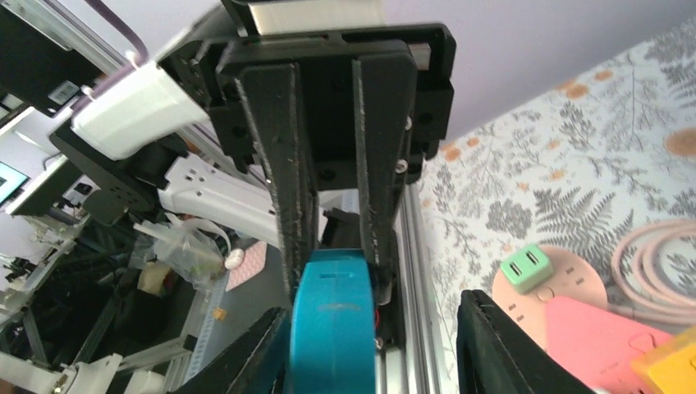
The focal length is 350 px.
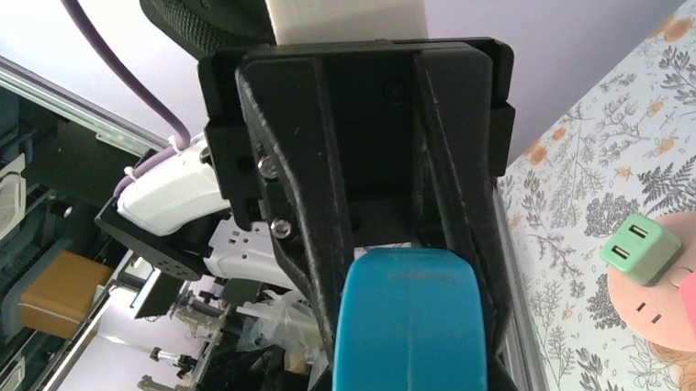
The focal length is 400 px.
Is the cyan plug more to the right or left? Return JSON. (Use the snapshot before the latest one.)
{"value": "right"}
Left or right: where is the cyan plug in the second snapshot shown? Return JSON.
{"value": "right"}
